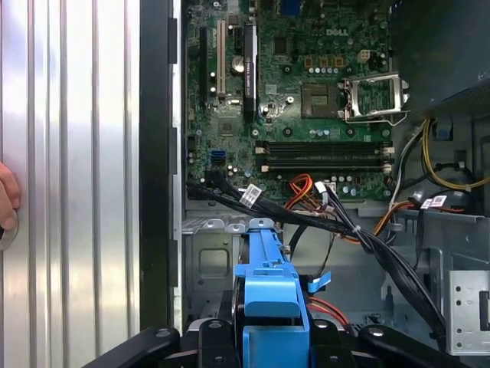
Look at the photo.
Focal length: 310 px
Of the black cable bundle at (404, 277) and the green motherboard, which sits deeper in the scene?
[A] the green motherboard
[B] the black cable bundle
[A] the green motherboard
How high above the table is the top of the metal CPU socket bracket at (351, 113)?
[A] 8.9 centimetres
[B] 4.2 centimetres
[B] 4.2 centimetres
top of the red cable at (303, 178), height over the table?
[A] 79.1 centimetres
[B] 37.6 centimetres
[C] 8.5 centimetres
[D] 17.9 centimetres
[C] 8.5 centimetres
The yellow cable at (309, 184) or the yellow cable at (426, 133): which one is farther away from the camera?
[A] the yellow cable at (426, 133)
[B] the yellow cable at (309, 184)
[A] the yellow cable at (426, 133)
